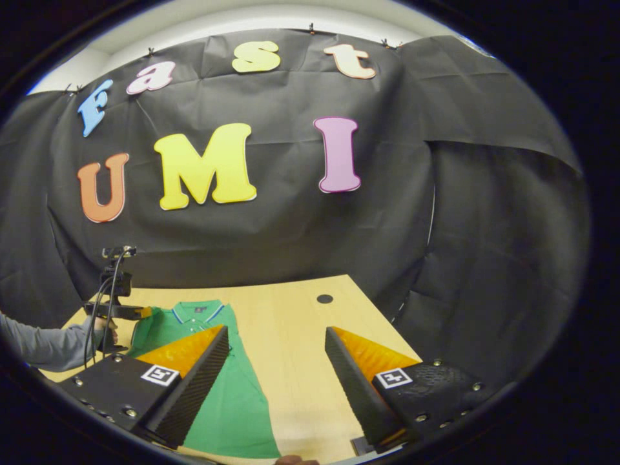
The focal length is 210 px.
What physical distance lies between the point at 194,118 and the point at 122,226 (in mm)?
542

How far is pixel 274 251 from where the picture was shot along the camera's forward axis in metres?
0.717

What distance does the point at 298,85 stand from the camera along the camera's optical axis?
615 mm

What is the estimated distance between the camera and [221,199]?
0.636 metres

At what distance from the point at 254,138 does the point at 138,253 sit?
2.141 ft

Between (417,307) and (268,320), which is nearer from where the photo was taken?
(268,320)

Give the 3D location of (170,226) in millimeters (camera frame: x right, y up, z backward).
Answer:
(-481, 28, -602)

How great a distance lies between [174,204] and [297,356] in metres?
0.654

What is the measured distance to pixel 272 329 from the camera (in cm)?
49.4

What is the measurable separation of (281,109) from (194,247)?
647 mm

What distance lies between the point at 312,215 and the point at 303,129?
0.352 metres

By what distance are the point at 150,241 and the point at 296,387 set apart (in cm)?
71.0

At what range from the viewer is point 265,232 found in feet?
2.256

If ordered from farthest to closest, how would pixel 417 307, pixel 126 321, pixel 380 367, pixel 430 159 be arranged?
pixel 417 307, pixel 430 159, pixel 126 321, pixel 380 367

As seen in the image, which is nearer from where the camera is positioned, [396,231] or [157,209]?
[157,209]

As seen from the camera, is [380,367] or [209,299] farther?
[209,299]

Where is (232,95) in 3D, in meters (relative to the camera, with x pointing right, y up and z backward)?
(-0.263, 0.586, -0.571)

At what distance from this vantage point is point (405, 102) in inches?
27.08

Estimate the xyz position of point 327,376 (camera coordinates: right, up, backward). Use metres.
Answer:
(0.052, -0.341, -0.334)

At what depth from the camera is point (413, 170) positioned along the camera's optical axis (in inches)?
29.79

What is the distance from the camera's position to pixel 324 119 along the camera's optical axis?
25.63 inches

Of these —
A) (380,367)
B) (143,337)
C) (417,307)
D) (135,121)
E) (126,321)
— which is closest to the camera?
(380,367)

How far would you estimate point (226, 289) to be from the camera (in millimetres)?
682
